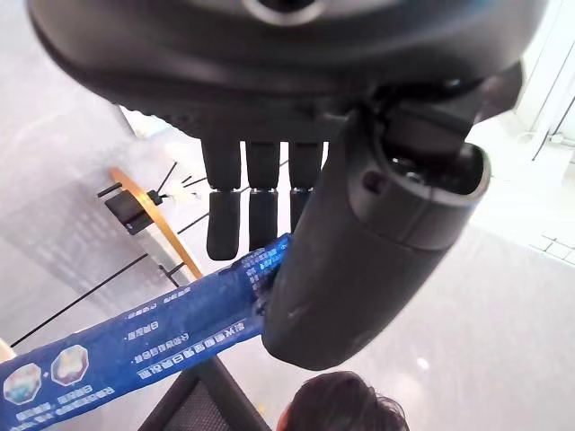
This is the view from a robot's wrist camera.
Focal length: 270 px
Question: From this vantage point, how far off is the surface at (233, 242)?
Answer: approximately 14.1 cm

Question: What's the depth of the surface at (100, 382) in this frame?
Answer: approximately 10.8 cm

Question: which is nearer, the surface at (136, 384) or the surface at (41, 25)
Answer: the surface at (41, 25)

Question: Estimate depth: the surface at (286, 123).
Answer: approximately 6.2 cm

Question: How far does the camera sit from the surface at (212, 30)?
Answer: approximately 4.1 cm

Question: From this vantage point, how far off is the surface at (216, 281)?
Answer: approximately 12.3 cm

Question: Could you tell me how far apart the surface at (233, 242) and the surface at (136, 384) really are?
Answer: approximately 7.2 cm

